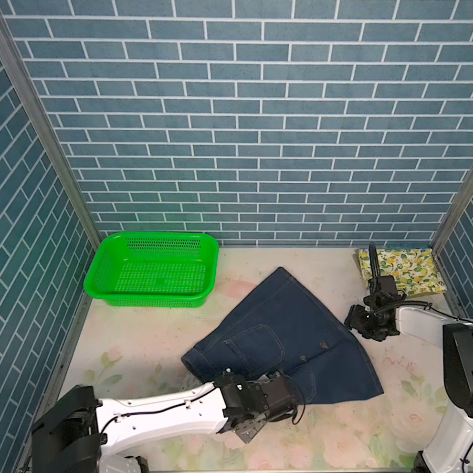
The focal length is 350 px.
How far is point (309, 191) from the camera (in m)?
1.101
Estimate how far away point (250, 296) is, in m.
1.095
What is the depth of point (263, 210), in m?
1.158
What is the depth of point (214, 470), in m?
0.798
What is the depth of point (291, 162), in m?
1.022
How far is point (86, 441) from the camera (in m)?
0.408
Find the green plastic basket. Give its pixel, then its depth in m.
(126, 269), 1.181 m
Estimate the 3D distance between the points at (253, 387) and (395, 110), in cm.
78.6
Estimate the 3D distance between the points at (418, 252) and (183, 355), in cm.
81.4
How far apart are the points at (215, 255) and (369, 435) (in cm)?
65.0
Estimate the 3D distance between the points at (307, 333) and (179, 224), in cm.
56.7
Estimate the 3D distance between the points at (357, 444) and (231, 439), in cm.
29.7
